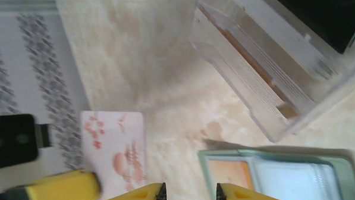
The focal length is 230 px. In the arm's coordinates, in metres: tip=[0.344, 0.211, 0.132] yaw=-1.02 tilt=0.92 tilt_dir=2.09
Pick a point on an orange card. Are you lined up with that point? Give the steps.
Orange card: pixel (228, 175)
Spot straight below the gripper: (329, 113)
Offset right in the image ≈ -0.084 m
Offset up in the image ≈ -0.109 m
Image right, in the arm's axes = (cos(yaw), sin(yaw)) = (cos(-1.02), sin(-1.02)) = (0.523, -0.852)
Image up, in the arm's axes = (-sin(yaw), cos(yaw)) = (0.852, 0.523)
Move = offset right × image right + offset up × image up = -0.084 × (0.523, -0.852) + (-0.109) × (0.852, 0.523) = (-0.137, 0.015) m
Goal = tip + move = (0.344, 0.211) + (-0.137, 0.015) = (0.207, 0.226) m
Length of the move = √((-0.137)² + 0.015²) = 0.138 m
Lined up (within 0.02 m)? 0.138 ≥ 0.02, so no
